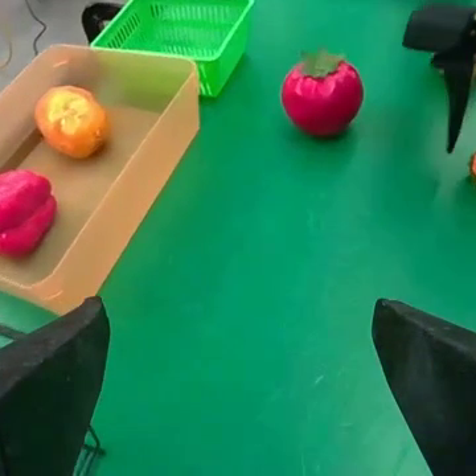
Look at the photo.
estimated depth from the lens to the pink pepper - 14 inches
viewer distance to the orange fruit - 16 inches
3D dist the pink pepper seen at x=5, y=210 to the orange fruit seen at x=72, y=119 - 4 inches
